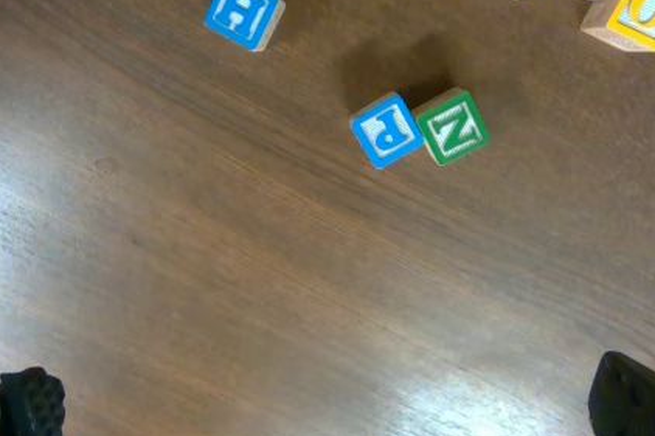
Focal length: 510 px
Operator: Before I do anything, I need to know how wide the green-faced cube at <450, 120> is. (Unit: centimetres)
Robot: That'd be about 2.9 centimetres.
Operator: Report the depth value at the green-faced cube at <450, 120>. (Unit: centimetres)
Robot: I'd say 26.4 centimetres.
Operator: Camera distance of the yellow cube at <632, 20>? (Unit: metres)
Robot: It's roughly 0.242 metres from the lens.
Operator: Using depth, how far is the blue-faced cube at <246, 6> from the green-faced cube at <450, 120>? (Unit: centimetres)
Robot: Somewhere around 12.0 centimetres.
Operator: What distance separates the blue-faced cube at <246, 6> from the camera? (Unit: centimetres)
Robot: I'd estimate 25.4 centimetres.
